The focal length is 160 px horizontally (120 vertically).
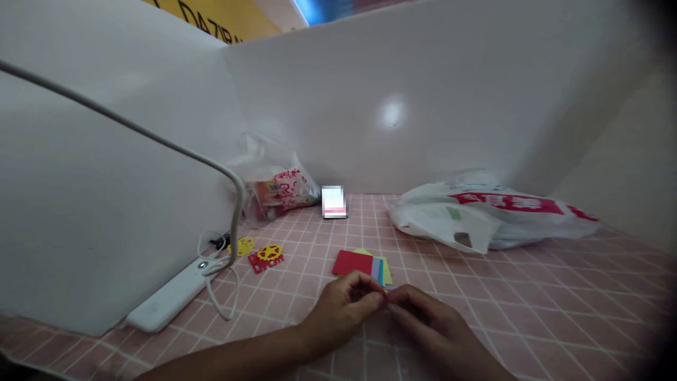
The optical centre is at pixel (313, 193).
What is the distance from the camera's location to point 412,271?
32.2 centimetres

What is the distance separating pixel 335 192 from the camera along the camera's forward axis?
580 mm

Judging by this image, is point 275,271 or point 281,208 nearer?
point 275,271

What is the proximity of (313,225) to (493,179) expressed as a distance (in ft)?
1.827

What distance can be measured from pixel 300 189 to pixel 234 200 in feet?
0.663

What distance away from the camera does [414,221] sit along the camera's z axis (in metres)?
0.338

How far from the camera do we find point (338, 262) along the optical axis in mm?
351

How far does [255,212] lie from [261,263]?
19.5cm

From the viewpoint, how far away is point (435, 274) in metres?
0.314

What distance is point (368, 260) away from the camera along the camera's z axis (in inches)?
13.67

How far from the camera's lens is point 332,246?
403mm

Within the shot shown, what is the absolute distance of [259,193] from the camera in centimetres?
49.3

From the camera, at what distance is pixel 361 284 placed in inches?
9.91

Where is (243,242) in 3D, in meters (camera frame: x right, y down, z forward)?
(-0.191, 0.176, 0.450)

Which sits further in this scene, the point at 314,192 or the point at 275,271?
the point at 314,192

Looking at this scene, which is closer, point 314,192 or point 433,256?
point 433,256

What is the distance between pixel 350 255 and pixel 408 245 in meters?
0.144

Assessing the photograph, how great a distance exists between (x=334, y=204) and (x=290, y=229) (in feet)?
0.593

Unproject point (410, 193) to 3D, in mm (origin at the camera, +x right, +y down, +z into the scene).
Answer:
(299, -2, 504)

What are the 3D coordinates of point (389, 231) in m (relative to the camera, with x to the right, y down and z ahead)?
(0.202, 0.133, 0.436)

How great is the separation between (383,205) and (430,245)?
8.19 inches
